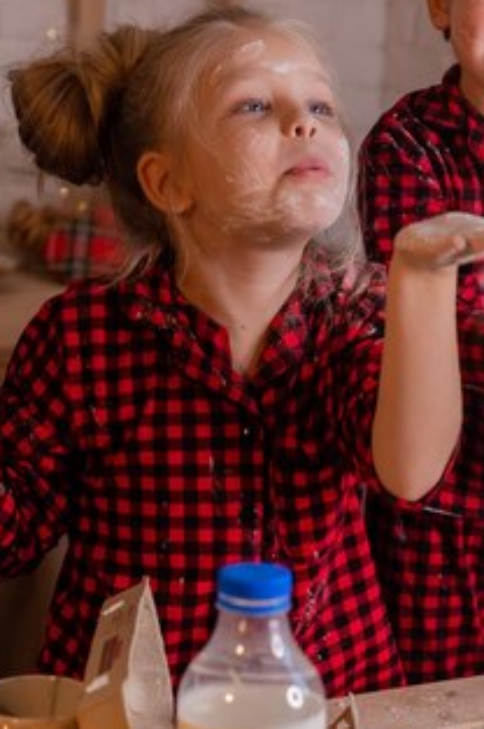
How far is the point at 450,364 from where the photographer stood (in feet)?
4.96

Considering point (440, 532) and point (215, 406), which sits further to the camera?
point (440, 532)

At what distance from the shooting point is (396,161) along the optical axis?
2061 millimetres

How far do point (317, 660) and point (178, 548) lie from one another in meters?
0.18

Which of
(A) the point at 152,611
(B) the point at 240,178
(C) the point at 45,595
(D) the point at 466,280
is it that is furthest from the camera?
(C) the point at 45,595

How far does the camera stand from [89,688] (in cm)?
121

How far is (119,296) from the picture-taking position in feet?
5.80

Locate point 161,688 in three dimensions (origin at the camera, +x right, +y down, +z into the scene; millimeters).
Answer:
(-52, 212, 1265)

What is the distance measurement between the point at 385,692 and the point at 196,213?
47 centimetres

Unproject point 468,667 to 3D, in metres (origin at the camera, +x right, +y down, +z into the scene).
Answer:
(0.25, 0.34, 2.13)

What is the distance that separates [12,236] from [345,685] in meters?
1.69

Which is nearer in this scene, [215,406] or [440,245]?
[440,245]

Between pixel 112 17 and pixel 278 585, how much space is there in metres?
2.64

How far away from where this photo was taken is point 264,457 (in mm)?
1733

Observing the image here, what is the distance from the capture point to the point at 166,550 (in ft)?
5.64

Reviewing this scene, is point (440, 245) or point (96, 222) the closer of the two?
point (440, 245)

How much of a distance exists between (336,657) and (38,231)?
1.57 meters

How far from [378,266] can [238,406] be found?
23 centimetres

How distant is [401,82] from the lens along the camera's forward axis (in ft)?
12.7

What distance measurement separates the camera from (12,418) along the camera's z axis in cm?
176

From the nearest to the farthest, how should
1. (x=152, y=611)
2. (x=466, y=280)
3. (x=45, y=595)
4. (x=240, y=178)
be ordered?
(x=152, y=611) → (x=240, y=178) → (x=466, y=280) → (x=45, y=595)

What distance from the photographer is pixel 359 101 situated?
389 centimetres

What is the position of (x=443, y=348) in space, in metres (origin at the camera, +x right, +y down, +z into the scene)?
(0.16, -0.01, 1.50)
